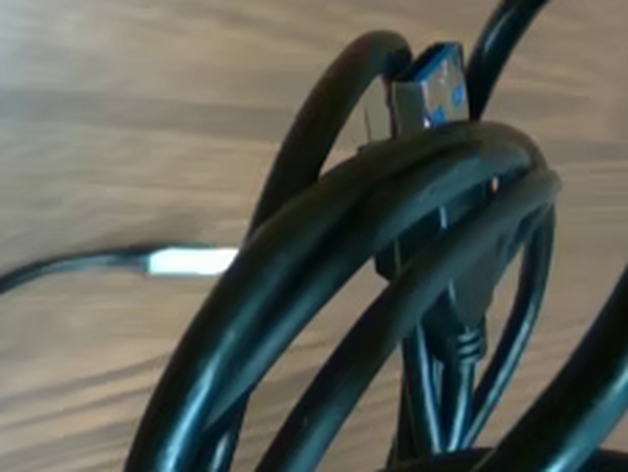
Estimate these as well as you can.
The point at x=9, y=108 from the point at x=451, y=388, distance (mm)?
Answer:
202 millimeters
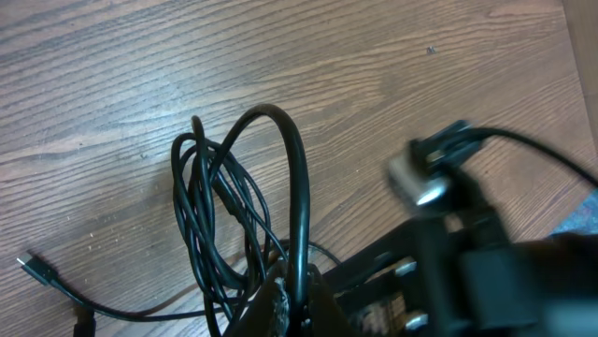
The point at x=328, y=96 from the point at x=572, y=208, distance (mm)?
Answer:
616 millimeters
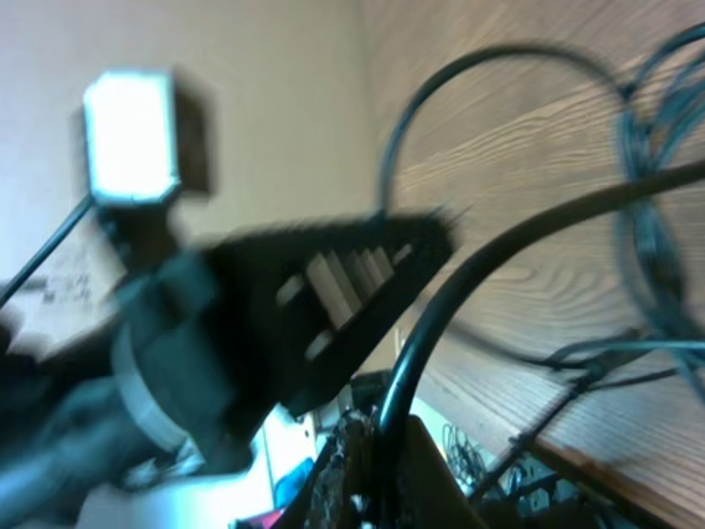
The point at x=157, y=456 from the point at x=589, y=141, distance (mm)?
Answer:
391 millimeters
